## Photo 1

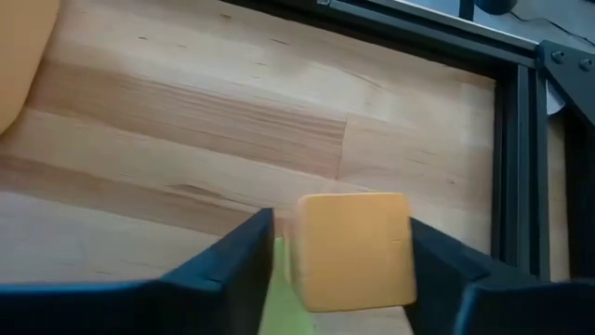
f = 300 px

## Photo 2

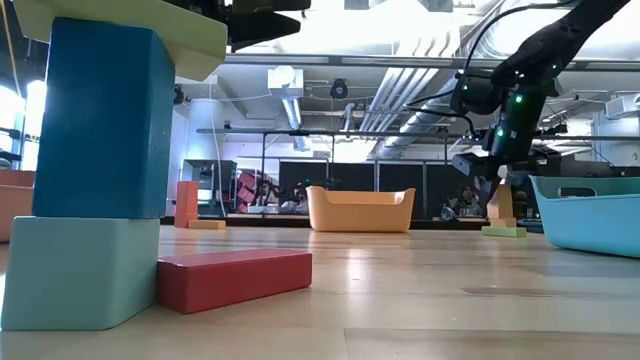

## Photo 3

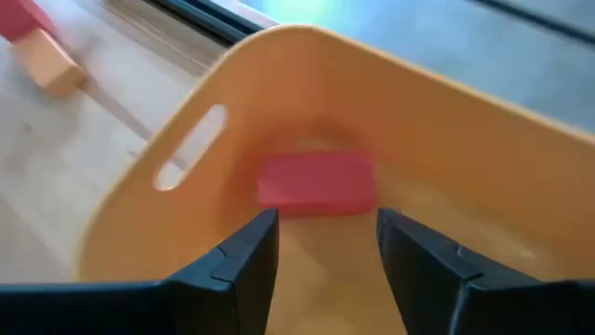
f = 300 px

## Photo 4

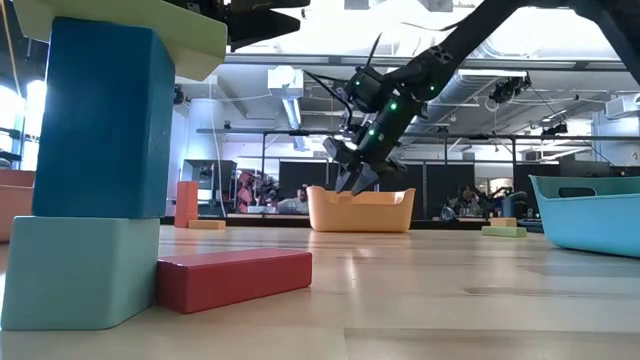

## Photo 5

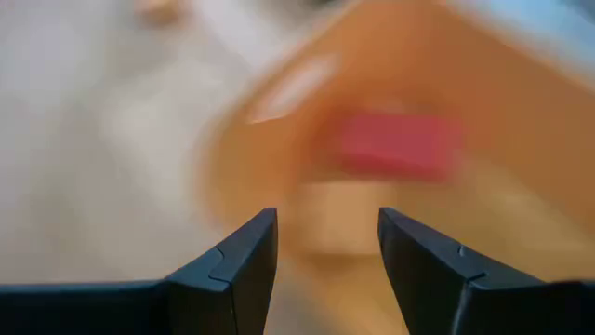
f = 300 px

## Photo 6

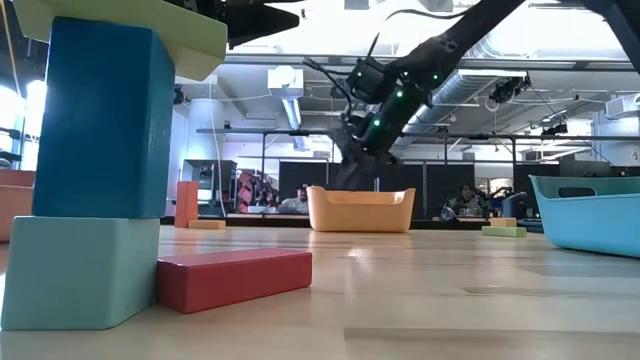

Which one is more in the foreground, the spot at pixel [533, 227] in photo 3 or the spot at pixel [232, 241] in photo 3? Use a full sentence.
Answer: Between the spot at pixel [232, 241] in photo 3 and the spot at pixel [533, 227] in photo 3, the nearer to the camera turns out to be the spot at pixel [232, 241] in photo 3.
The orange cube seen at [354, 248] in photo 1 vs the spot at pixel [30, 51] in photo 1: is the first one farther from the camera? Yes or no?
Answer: No.
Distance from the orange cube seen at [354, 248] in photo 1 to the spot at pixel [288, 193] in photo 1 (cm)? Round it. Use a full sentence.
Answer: Measured point to point, the spot at pixel [288, 193] in photo 1 and the orange cube seen at [354, 248] in photo 1 are 10 cm apart.
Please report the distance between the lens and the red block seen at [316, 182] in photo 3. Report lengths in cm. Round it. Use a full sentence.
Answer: The range from the camera to the red block seen at [316, 182] in photo 3 is 16 cm.
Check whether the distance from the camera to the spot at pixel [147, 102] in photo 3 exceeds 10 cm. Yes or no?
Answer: Yes.
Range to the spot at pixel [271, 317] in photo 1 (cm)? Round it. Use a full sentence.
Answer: The camera is separated from the spot at pixel [271, 317] in photo 1 by 15 cm.
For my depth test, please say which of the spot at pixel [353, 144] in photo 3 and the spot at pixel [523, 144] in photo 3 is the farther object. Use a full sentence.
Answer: Of the spot at pixel [353, 144] in photo 3 and the spot at pixel [523, 144] in photo 3, the one farther from the camera is the spot at pixel [353, 144] in photo 3.
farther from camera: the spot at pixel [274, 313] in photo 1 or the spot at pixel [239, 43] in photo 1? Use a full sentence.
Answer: Ranking the spot at pixel [274, 313] in photo 1 and the spot at pixel [239, 43] in photo 1 by depth, the farther comes out as the spot at pixel [239, 43] in photo 1.
